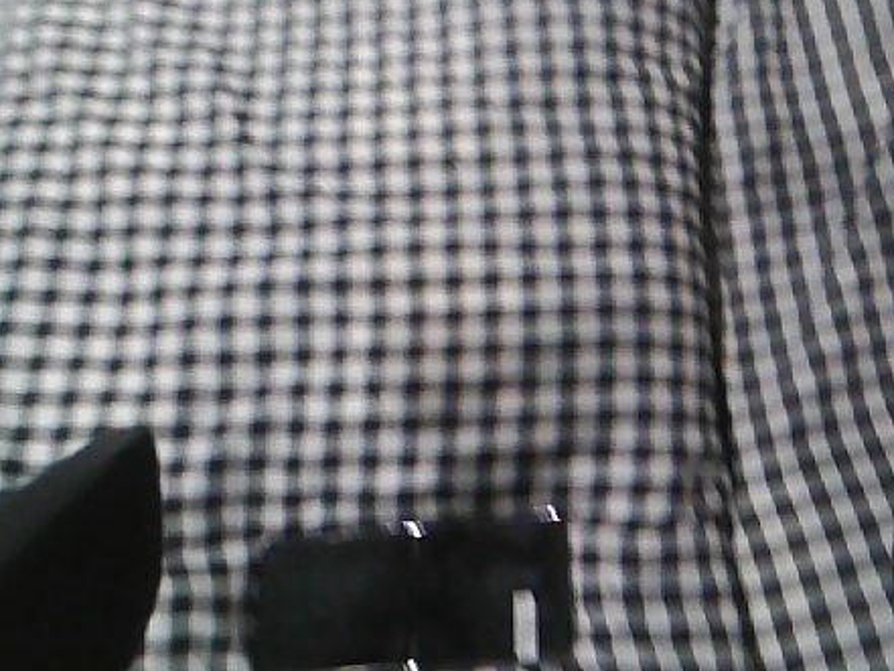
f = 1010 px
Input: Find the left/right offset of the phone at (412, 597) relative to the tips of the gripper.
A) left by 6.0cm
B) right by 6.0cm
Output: A) left by 6.0cm
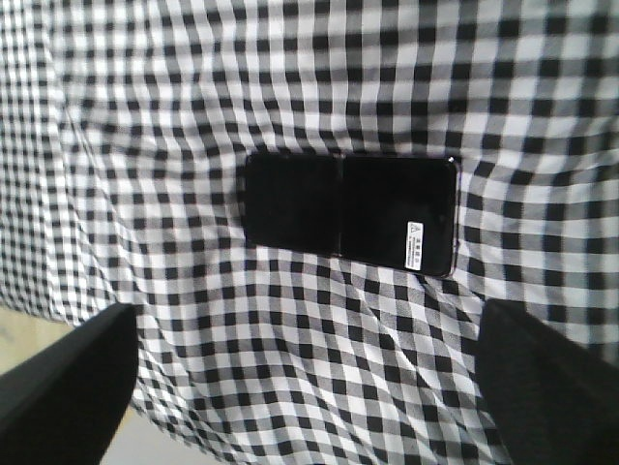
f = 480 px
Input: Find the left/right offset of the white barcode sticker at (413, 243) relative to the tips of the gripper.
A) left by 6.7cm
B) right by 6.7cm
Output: B) right by 6.7cm
